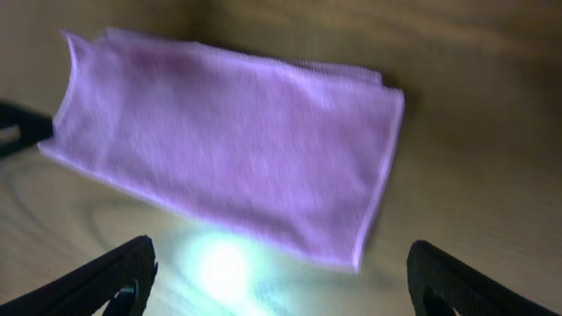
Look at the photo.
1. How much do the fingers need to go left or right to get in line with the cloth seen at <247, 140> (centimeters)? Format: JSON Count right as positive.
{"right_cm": -2.8}
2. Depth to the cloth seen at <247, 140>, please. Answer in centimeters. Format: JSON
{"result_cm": 24.4}
